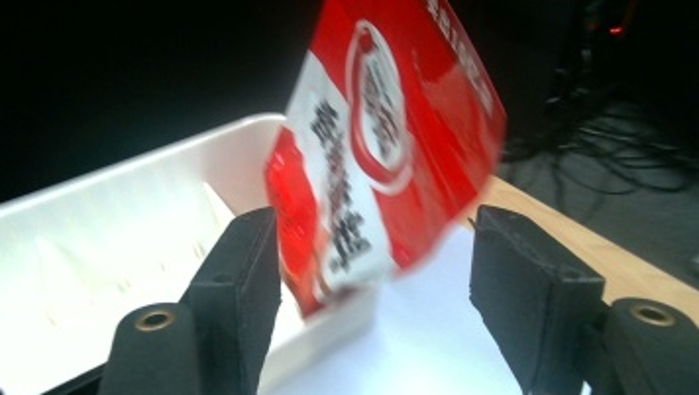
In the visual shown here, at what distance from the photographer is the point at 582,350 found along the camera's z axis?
7.1 centimetres

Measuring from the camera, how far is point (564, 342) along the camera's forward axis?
72 millimetres

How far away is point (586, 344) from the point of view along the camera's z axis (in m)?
0.069

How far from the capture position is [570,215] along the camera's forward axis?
1.350m

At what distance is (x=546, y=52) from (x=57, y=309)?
4.723ft

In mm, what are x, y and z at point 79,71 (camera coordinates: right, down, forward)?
(-215, -100, 336)

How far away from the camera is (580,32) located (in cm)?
148.8

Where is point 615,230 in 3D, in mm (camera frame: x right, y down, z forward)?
(798, 101, 1289)

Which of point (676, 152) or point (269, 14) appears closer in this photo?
point (269, 14)

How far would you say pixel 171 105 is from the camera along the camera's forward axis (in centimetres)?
39.2

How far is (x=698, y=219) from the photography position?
1.316m

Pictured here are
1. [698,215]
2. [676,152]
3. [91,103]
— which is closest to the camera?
[91,103]

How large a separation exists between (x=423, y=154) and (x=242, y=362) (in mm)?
110

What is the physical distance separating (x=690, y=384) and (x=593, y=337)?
1.6 cm

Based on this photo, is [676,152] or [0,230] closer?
[0,230]

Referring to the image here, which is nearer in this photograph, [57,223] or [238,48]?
[57,223]

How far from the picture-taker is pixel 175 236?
305mm

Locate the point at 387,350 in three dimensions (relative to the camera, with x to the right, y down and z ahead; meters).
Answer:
(0.023, 0.094, 0.260)

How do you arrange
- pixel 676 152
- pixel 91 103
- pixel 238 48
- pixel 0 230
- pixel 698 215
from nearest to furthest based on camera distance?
pixel 0 230 → pixel 91 103 → pixel 238 48 → pixel 698 215 → pixel 676 152

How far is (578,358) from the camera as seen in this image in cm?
7.2

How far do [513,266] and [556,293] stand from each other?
0.042ft

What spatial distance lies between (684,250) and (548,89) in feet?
2.033

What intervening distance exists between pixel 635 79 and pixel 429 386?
6.145 ft
